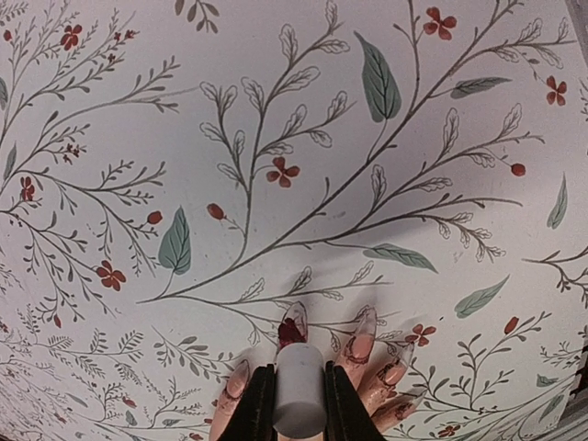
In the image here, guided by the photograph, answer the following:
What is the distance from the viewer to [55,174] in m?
0.13

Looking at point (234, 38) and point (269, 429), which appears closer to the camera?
point (269, 429)

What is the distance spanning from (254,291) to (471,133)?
4.55 inches

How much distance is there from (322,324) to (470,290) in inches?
2.87

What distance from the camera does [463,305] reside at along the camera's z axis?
13.3 cm

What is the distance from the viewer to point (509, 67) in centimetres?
9.8

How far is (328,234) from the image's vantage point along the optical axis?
0.419ft

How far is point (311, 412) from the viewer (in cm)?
6.8

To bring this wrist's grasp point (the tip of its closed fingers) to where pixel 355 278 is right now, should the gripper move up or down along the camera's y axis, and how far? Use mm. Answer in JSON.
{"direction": "up", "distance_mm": 26}

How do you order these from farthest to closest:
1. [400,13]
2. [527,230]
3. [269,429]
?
1. [527,230]
2. [400,13]
3. [269,429]

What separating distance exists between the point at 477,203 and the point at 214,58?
123 millimetres

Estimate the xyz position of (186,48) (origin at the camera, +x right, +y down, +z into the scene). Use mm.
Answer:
(-44, -69, 108)

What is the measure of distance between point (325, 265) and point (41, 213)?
0.16 metres

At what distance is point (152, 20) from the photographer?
0.10 metres

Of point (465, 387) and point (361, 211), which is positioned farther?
point (465, 387)

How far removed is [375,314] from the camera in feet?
0.42

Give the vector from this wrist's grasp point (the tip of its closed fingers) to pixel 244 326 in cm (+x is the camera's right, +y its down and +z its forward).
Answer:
(-2.6, 0.1, 5.3)

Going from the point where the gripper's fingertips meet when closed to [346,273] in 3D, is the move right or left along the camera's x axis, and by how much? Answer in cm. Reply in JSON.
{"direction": "right", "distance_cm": 2.1}

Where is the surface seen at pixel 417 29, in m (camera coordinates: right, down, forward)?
(0.047, -0.072, 0.099)

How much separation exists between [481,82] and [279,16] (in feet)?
0.27

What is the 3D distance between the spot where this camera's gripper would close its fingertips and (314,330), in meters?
0.05

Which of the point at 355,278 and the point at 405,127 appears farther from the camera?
the point at 355,278

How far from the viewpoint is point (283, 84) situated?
0.363 feet

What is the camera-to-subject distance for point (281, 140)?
117mm

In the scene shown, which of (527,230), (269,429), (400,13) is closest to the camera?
(269,429)

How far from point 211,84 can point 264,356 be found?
0.433 feet

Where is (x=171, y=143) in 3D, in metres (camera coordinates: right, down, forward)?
(-0.052, -0.031, 0.121)
